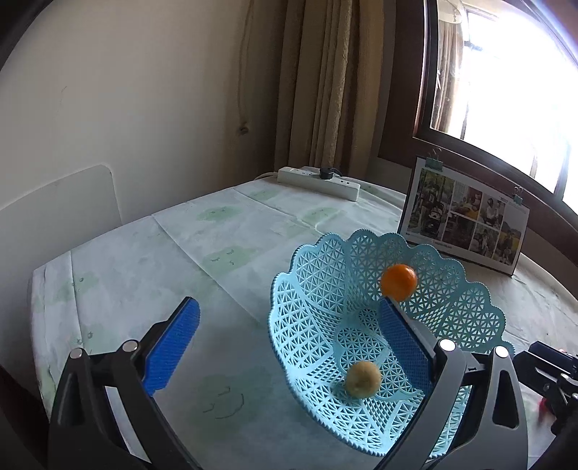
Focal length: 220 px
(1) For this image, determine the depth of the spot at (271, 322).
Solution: About 12.0 cm.
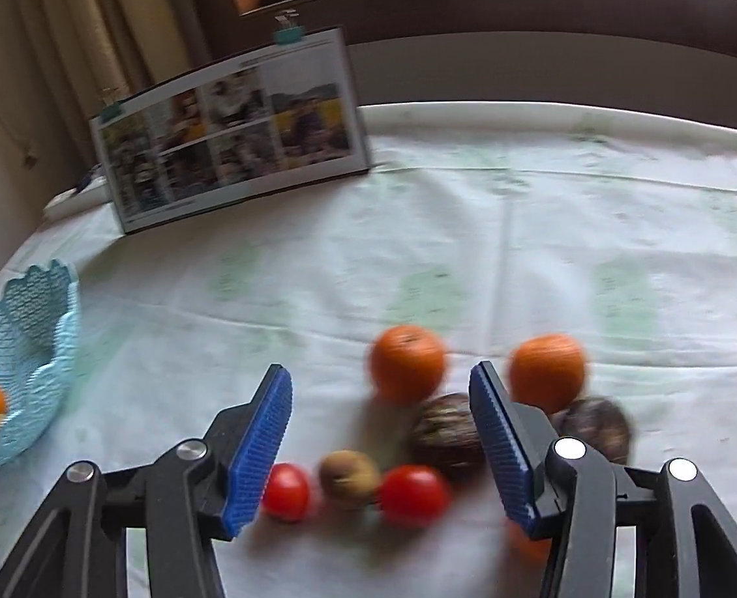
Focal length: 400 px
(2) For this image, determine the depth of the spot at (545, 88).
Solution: About 55.3 cm.
